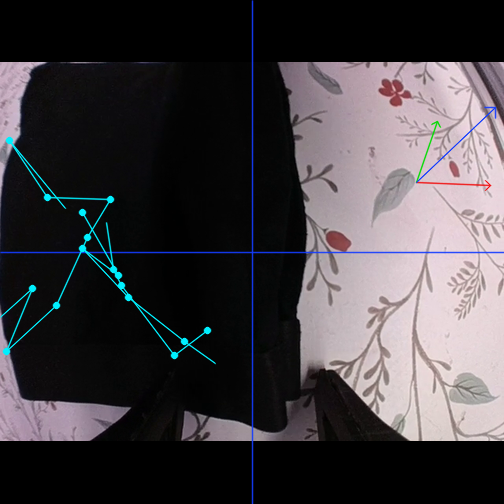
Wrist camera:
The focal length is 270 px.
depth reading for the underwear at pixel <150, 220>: 11.1 cm
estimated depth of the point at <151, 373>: 10.1 cm
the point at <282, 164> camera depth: 10.5 cm
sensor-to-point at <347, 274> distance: 10.0 cm
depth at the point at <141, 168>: 11.4 cm
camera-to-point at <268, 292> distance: 9.8 cm
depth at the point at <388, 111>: 10.7 cm
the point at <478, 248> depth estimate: 9.1 cm
